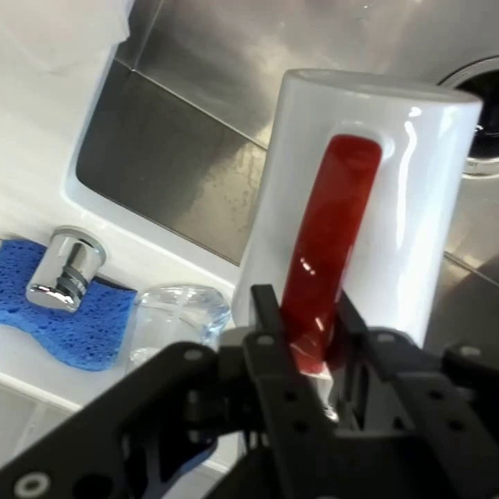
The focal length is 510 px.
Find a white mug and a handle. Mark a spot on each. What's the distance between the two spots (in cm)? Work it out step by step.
White mug: pixel (373, 132), depth ≈ 15.5 cm
Handle: pixel (351, 160), depth ≈ 14.2 cm
Difference across the image ≈ 1.5 cm
Depth difference = 15.5 - 14.2 = 1.3 cm
Distance = √(difference across the image² + depth difference²) = √(1.5² + 1.3²) = 2.0 cm
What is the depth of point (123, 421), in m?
0.096
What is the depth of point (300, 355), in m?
0.151
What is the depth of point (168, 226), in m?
0.396
